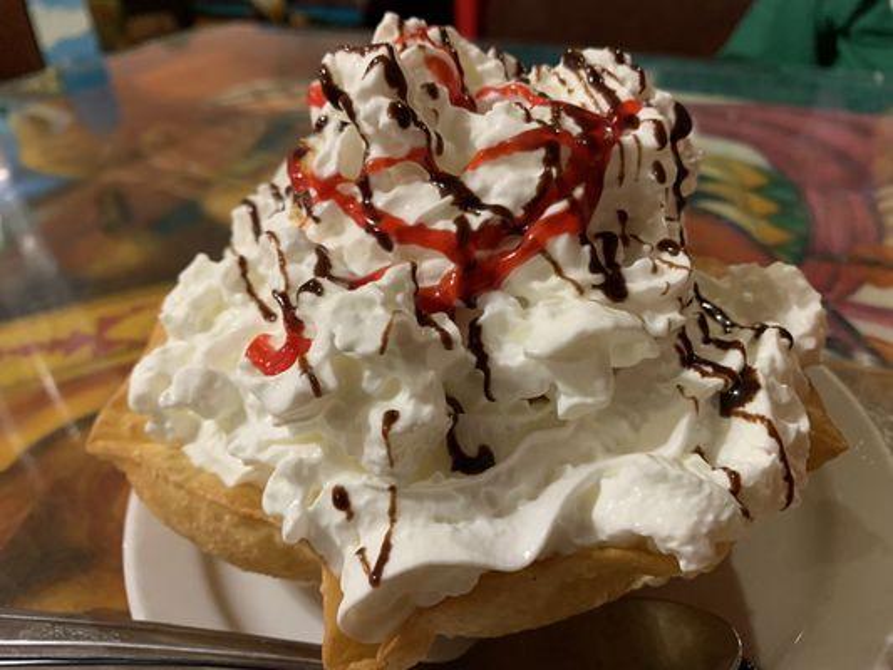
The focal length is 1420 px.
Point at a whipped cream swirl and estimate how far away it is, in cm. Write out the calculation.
Pixel: (481, 332)
Edges: (165, 302), (808, 362)
Apparent span = sqrt((808 - 165)**2 + (362 - 302)**2) = 646 px
Real span ~ 12.3 cm
Depth = focal length * real span / apparent span = 1420 * 12.3 / 646 = 27.0 cm
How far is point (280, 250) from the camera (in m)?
0.278
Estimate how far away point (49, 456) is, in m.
0.365
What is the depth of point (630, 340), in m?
0.263
